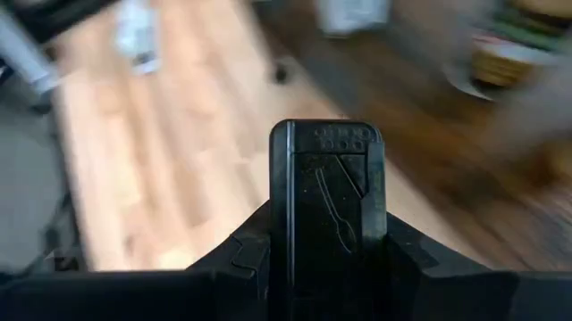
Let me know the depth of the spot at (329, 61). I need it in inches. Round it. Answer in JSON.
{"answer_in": 15}
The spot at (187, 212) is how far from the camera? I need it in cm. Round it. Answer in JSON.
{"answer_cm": 37}
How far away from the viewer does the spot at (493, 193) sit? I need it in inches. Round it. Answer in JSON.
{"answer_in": 12}
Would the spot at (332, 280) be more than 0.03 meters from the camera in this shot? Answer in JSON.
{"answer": true}
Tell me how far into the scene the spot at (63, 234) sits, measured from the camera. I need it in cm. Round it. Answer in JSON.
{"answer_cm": 38}
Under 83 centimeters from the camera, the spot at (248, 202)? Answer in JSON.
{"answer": true}
